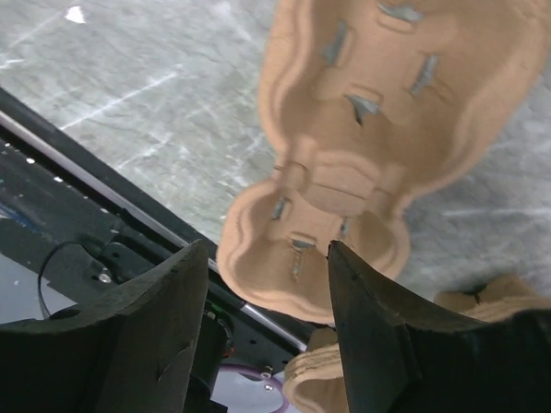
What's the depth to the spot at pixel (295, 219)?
25.0 cm
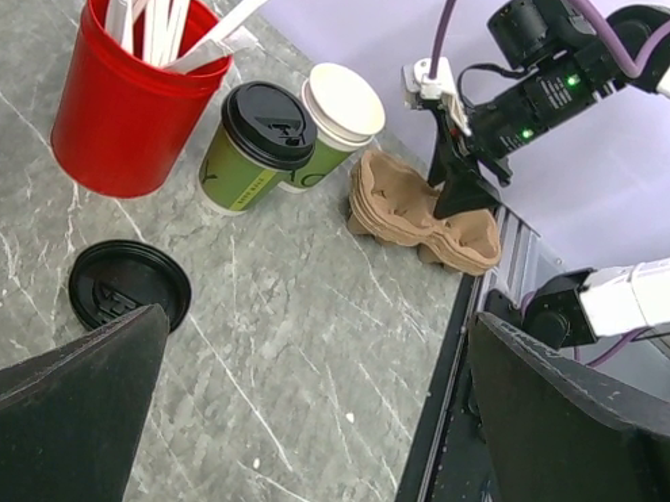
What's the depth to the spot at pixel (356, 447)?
48.5 cm
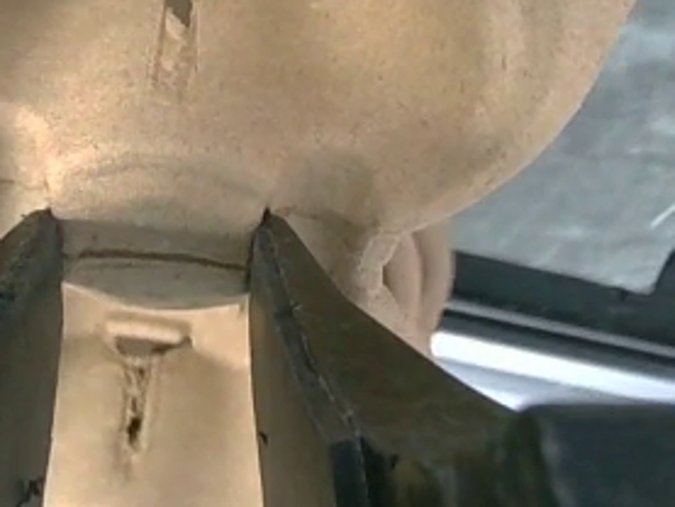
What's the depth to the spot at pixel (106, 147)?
13.4 cm
